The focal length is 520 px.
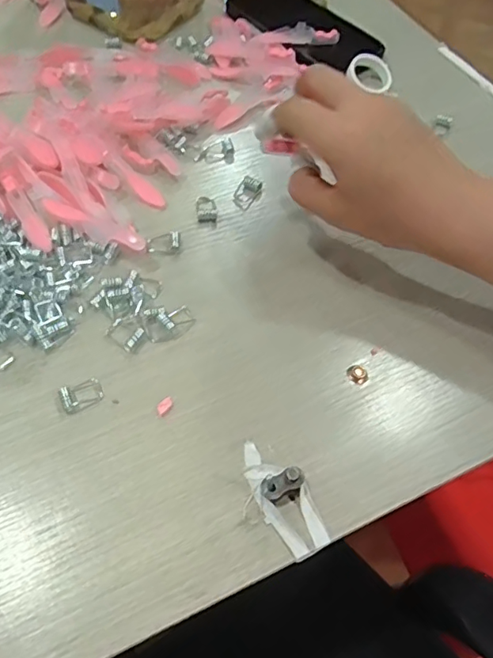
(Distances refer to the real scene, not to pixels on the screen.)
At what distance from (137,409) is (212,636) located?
28.6 centimetres

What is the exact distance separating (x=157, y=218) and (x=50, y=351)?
12.2 cm

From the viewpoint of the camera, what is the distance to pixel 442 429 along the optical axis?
297 millimetres

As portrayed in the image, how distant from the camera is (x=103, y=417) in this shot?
0.937 ft

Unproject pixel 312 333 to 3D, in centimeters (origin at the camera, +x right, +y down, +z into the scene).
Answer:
(4.1, 0.3, 32.5)

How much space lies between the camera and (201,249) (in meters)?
0.36

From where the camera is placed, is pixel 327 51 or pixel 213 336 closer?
pixel 213 336

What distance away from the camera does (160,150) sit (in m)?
0.40

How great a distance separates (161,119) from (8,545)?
12.19 inches

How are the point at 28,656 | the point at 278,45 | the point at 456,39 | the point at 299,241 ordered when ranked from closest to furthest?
the point at 28,656
the point at 299,241
the point at 278,45
the point at 456,39

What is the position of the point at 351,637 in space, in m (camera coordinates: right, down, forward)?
(0.093, 0.274, 0.454)

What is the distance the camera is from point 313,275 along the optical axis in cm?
34.9

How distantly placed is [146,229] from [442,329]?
20.6 cm

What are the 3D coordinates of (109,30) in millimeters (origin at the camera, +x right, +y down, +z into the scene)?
(-128, -278, 497)

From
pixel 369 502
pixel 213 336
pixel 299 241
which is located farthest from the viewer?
pixel 299 241

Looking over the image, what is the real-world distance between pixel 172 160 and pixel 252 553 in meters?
0.28

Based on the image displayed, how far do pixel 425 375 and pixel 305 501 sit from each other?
0.11 meters

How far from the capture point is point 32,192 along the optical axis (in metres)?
0.36

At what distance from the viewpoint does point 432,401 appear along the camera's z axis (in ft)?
1.00

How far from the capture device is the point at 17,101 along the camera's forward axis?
41.7 centimetres

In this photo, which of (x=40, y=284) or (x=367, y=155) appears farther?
(x=40, y=284)

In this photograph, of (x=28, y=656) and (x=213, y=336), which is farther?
(x=213, y=336)

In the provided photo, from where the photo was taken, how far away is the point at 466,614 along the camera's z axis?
357 mm
